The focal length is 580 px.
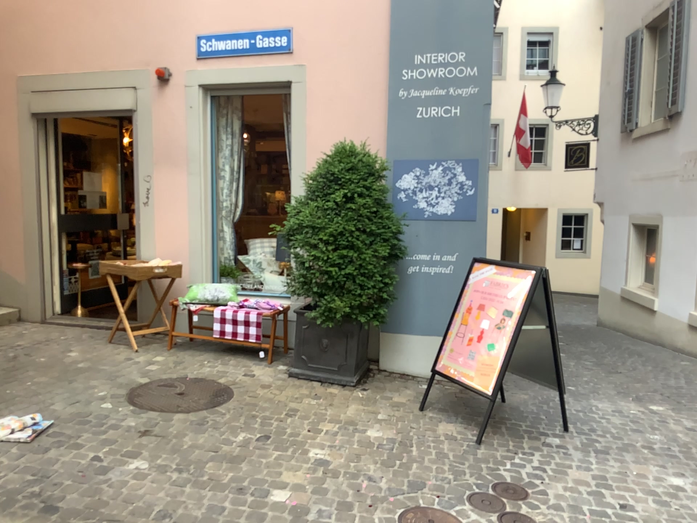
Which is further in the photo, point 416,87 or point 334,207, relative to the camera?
point 416,87

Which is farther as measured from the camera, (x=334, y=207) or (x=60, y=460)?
(x=334, y=207)

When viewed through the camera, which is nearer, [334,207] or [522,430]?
[522,430]

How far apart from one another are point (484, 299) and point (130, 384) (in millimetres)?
2562

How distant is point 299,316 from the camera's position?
4.37 meters

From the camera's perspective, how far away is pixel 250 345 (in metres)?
4.89

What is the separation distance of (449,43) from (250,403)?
3.17 meters

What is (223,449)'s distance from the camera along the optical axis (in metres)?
3.16

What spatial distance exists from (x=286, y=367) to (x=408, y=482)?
200 cm

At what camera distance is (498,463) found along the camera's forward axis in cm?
321

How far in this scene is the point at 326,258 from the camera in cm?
411

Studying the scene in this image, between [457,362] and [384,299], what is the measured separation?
76cm

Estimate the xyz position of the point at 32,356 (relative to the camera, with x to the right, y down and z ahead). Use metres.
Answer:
(-2.52, 0.77, 4.69)

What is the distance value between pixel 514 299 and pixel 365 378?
152 centimetres

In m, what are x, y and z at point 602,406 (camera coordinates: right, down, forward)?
(1.99, 1.11, 4.43)

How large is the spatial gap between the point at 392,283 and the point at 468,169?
116 cm

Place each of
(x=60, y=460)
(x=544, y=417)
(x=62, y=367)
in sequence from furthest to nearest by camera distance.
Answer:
(x=62, y=367), (x=544, y=417), (x=60, y=460)

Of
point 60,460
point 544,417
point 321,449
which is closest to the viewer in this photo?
point 60,460

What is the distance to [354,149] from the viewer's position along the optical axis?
14.1 ft

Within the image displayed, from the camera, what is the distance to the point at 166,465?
2908 millimetres

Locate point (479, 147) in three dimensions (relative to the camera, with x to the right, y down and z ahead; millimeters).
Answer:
(1085, -911, 4590)

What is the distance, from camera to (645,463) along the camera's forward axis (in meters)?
3.39

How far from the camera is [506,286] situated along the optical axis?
382cm
